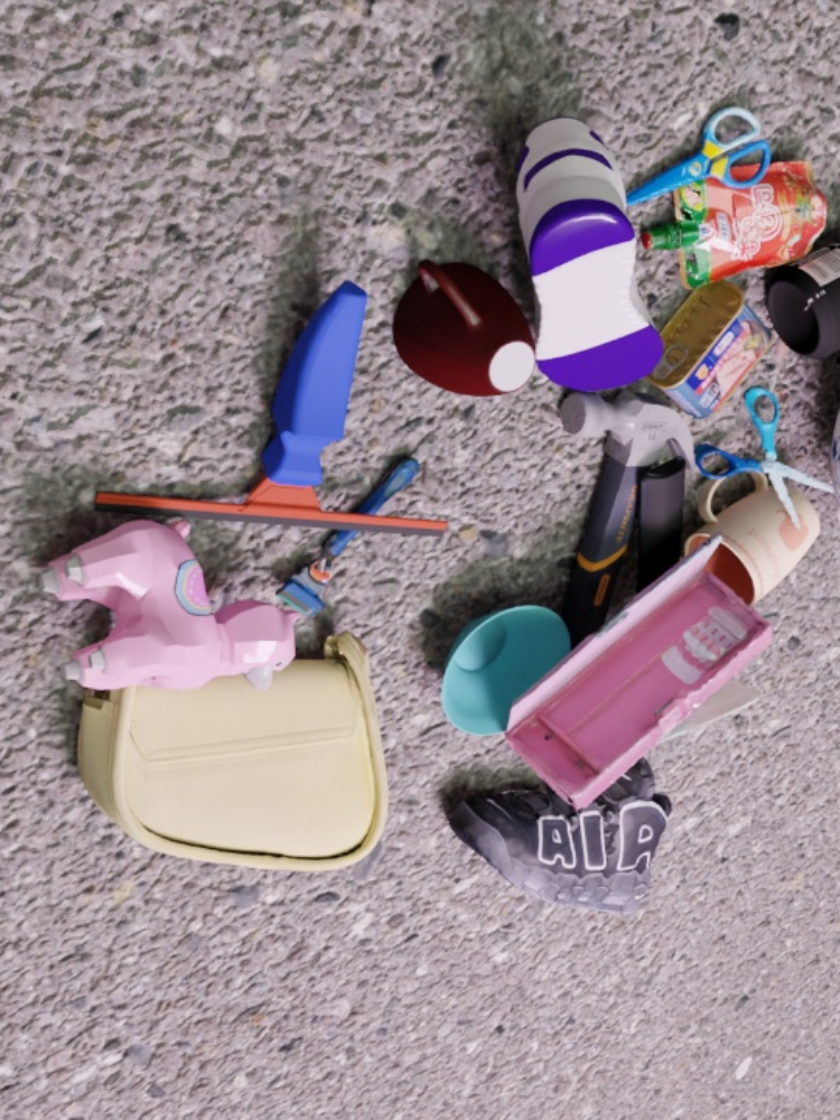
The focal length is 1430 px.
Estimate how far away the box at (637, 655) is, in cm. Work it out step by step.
Edges: (531, 770), (735, 592)
Physical size ≈ 22.0 cm
Apparent size = sqrt((735 - 531)^2 + (770 - 592)^2) = 271 px
Depth = focal length * physical size / apparent size = 1430 * 22.0 / 271 = 116.1 cm
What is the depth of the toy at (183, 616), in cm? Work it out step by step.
Edges: (72, 655), (294, 655)
Physical size ≈ 14.6 cm
Apparent size = 294 - 72 = 222 px
Depth = focal length * physical size / apparent size = 1430 * 14.6 / 222 = 94.0 cm
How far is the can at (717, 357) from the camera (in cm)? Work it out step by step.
Edges: (740, 289), (661, 390)
Physical size ≈ 10.3 cm
Apparent size = sqrt((740 - 661)^2 + (390 - 289)^2) = 128 px
Depth = focal length * physical size / apparent size = 1430 * 10.3 / 128 = 115.1 cm
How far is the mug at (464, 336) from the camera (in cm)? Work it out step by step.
Edges: (392, 338), (534, 338)
Physical size ≈ 9.6 cm
Apparent size = 534 - 392 = 142 px
Depth = focal length * physical size / apparent size = 1430 * 9.6 / 142 = 96.7 cm
